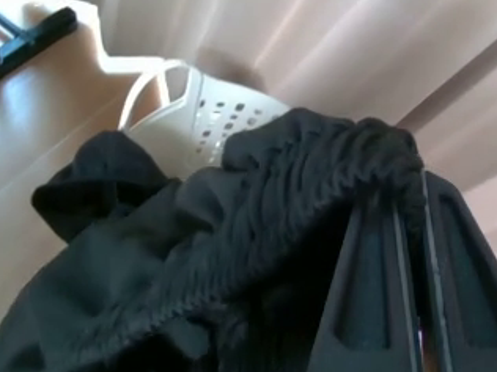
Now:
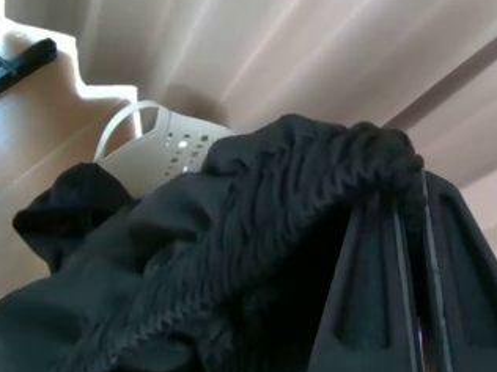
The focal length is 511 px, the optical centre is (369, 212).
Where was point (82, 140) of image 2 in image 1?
[106, 114]
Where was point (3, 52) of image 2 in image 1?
[20, 22]
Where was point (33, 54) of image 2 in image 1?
[52, 24]
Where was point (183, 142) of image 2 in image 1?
[216, 112]
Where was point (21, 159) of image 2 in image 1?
[42, 136]
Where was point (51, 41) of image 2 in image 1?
[70, 10]
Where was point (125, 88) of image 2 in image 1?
[150, 60]
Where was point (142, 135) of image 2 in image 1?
[170, 103]
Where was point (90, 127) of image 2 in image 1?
[115, 101]
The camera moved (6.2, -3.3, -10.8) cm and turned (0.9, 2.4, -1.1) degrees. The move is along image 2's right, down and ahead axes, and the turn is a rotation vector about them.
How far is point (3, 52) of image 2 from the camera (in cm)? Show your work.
In image 1: (20, 22)
Lens distortion: too large to triangulate
Depth ≈ 110.1 cm
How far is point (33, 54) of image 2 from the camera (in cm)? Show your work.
In image 1: (52, 24)
Lens distortion: too large to triangulate
Depth ≈ 112.4 cm
